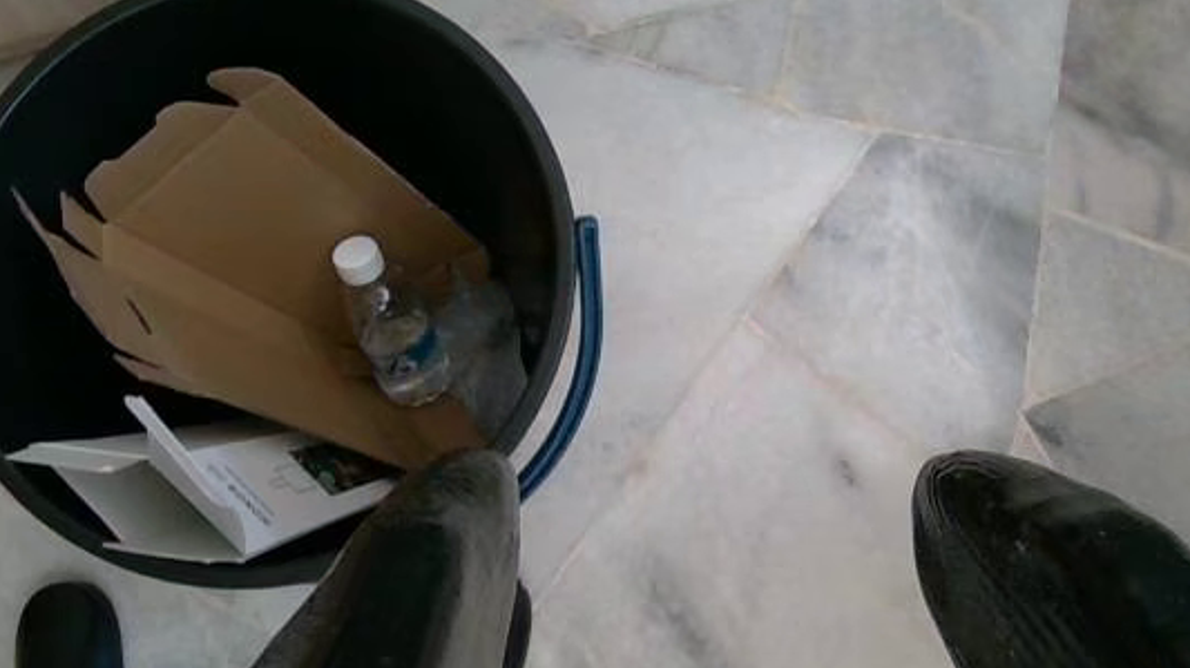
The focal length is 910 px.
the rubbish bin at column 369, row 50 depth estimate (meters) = 0.488
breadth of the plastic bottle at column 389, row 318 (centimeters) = 4.7
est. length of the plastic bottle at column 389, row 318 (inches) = 4.7
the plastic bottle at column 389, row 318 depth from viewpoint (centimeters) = 58.6
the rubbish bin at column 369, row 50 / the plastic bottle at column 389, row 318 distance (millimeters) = 166
